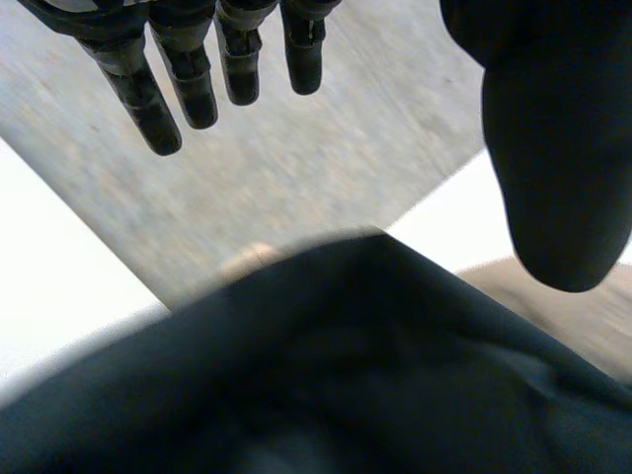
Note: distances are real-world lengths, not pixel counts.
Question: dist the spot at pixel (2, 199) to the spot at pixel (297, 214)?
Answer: About 477 mm.

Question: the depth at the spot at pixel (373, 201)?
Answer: About 740 mm.

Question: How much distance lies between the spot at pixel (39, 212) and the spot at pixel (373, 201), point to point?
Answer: It's about 581 mm.

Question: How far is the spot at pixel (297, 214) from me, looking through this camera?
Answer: Estimated at 723 mm.

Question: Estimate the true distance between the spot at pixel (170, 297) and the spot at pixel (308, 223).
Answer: It comes to 293 mm.

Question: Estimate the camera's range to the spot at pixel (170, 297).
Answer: Close to 721 mm.

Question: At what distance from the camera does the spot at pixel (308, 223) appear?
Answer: About 729 mm from the camera.

